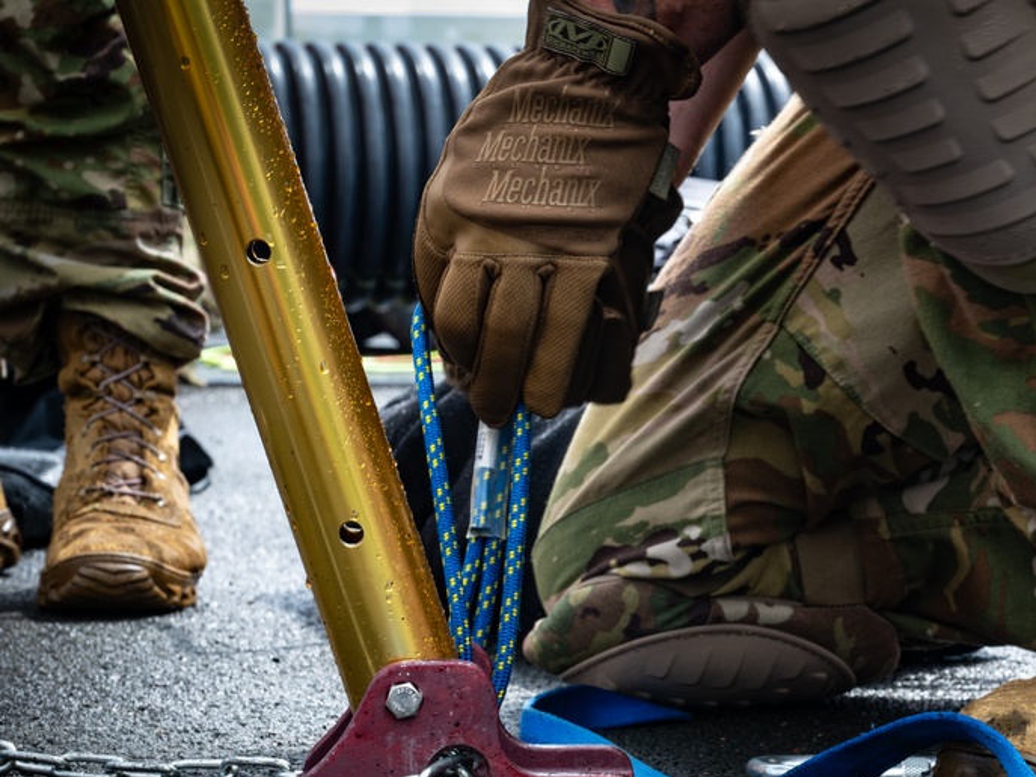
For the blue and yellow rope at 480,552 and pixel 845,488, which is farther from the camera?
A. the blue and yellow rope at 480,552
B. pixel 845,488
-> B
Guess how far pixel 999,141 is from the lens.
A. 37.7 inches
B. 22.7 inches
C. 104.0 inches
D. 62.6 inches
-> D
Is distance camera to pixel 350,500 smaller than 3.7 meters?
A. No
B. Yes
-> B
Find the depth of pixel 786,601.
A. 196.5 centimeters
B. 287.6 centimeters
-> A
